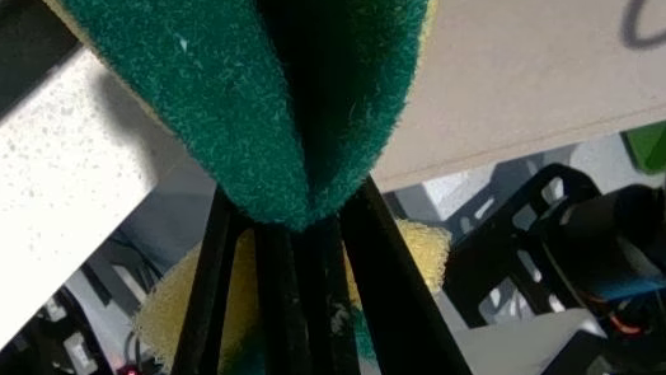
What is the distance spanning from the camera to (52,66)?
1.573 ft

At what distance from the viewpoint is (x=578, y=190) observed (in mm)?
770

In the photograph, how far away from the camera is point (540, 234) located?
73.3 cm

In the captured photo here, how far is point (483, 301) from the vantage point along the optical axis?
68.5 centimetres

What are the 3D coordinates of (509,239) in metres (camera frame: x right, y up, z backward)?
(0.144, -0.044, -0.728)

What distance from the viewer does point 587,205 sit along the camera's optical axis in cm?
72.3

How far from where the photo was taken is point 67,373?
1196mm

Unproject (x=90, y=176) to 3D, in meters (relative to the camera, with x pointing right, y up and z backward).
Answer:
(-0.150, 0.007, -0.492)

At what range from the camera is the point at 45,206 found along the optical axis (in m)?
0.471

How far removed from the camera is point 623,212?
68.6 centimetres

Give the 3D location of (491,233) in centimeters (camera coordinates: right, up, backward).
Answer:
(12.9, -3.9, -72.4)

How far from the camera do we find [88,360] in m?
1.191
